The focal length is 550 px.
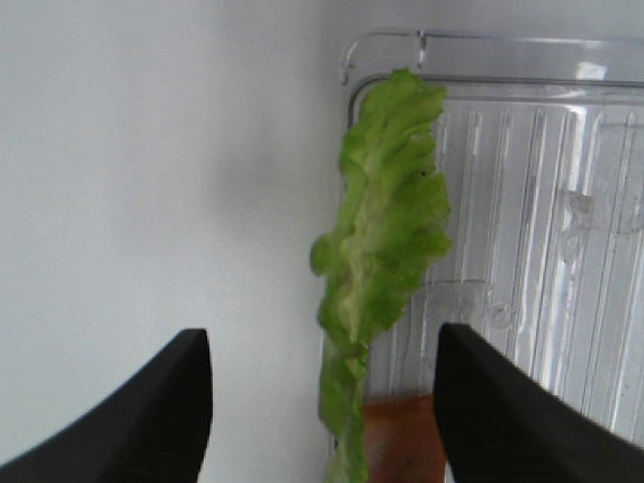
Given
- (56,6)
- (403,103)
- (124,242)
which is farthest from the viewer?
(124,242)

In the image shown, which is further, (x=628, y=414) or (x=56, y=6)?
(x=628, y=414)

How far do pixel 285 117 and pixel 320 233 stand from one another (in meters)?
0.043

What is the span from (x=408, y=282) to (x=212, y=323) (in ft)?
0.243

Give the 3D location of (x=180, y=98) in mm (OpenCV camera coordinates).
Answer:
(-48, -48, 186)

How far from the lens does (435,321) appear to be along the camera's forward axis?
21.4cm

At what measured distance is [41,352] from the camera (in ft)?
0.679

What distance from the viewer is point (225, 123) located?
189mm

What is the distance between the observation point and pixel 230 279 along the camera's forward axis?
8.04 inches

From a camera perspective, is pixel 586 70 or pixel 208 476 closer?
pixel 586 70

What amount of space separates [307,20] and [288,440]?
157 millimetres

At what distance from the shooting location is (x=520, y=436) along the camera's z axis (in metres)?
0.079

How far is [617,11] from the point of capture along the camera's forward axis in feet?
0.615

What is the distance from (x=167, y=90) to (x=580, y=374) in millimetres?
188

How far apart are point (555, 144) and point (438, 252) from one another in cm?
5.7

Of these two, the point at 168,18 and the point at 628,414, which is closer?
the point at 168,18

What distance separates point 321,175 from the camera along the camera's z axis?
0.643 feet

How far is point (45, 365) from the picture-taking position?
0.208 metres

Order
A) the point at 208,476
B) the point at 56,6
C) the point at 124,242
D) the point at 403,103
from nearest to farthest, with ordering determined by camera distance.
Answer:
1. the point at 403,103
2. the point at 56,6
3. the point at 124,242
4. the point at 208,476

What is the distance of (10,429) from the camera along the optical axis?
0.214m

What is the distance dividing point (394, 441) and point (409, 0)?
162 millimetres

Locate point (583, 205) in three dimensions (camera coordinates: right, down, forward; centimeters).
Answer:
(9.6, -1.3, 20.5)

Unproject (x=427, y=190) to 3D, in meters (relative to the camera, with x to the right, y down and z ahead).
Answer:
(0.036, -0.018, 0.192)
